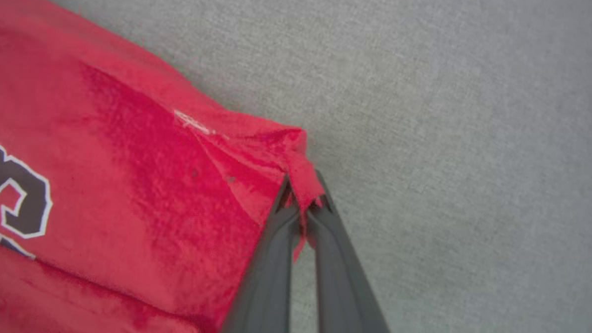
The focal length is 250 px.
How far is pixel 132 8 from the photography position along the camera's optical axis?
0.15 meters

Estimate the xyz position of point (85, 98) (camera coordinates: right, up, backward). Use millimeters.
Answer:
(-128, 42, -145)

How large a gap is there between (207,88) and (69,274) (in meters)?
0.14

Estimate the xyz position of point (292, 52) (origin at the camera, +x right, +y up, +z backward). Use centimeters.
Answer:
(-0.2, 7.2, -15.1)

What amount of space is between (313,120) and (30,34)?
0.18 metres

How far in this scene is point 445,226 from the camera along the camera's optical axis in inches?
6.02

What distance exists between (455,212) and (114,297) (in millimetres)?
215

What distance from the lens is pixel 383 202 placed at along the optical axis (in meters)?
0.15

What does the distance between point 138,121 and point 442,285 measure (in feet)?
0.71

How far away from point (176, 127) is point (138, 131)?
23 millimetres

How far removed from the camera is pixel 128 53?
0.15 m

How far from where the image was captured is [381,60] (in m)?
0.15

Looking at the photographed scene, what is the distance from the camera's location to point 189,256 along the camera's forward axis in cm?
14.5

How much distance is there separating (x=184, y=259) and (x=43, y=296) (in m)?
0.09

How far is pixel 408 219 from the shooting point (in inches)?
5.97

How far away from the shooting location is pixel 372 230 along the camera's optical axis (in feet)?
0.49

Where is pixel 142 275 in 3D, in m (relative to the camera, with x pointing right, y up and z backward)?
(-0.090, -0.064, -0.143)

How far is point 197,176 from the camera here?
14.6cm
